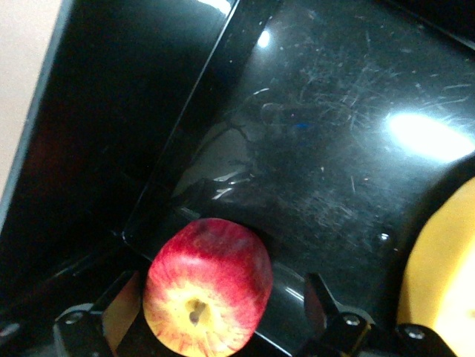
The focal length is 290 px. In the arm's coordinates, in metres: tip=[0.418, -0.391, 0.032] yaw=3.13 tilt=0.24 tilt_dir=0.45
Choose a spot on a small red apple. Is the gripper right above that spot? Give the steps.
Small red apple: at (208, 286)
Where the gripper would land: (221, 290)
Offset right in the image ≈ 0.002 m
Offset up in the image ≈ 0.019 m
Image right, in the arm's axes = (cos(yaw), sin(yaw)) = (cos(3.13), sin(3.13)) = (-1.000, 0.012)
Image up, in the arm's axes = (-sin(yaw), cos(yaw)) = (-0.012, -1.000)
Move = offset right · image right + offset up · image up = 0.002 · (-1.000, 0.012) + 0.019 · (-0.012, -1.000) = (-0.002, -0.019) m
New position = tip + move = (0.418, -0.391) + (-0.002, -0.019) = (0.416, -0.410) m
Length of the move = √((-0.002)² + (-0.019)²) = 0.019 m
Lined up (within 0.02 m)? 0.019 < 0.02, so yes
